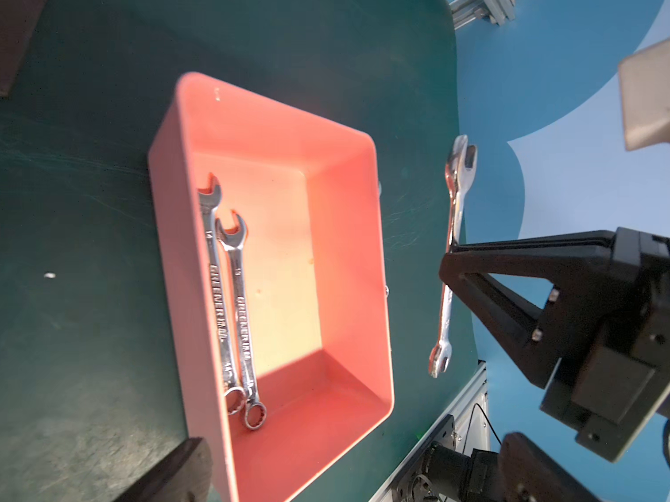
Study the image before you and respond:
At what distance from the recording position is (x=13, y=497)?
165 mm

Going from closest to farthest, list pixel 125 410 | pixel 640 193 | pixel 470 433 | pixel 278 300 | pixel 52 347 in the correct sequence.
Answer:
pixel 52 347
pixel 125 410
pixel 278 300
pixel 640 193
pixel 470 433

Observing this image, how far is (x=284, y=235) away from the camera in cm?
28.3

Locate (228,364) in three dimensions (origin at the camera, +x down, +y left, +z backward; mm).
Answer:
(83, 82, -239)

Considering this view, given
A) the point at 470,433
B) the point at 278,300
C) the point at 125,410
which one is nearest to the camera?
the point at 125,410

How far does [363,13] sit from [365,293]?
0.322 metres

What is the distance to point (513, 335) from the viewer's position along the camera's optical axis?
145 mm

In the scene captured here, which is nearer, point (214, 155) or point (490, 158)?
point (214, 155)

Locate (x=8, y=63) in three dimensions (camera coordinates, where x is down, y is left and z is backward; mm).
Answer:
(-89, 164, -166)

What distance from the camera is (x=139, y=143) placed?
8.11 inches

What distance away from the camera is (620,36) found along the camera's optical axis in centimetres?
44.6

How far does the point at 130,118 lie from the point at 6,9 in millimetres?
61

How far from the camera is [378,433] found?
0.381 meters

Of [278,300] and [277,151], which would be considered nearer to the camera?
[277,151]

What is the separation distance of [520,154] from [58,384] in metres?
0.667

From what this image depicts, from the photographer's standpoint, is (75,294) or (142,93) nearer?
(75,294)

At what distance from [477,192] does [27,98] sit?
622 millimetres

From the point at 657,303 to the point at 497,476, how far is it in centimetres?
41.6

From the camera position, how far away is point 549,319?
127 mm

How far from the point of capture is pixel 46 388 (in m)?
0.174

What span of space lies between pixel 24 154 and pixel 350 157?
0.204 m

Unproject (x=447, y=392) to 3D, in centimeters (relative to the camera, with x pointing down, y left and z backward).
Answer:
(24.2, -20.5, -52.0)

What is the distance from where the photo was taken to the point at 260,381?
26.3 centimetres
